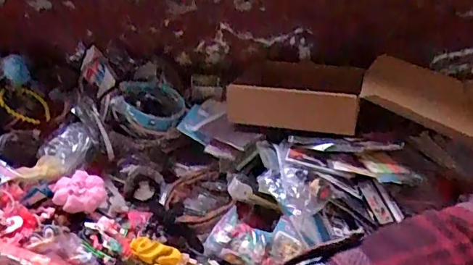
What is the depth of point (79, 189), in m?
0.923
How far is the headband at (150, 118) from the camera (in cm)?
110.4
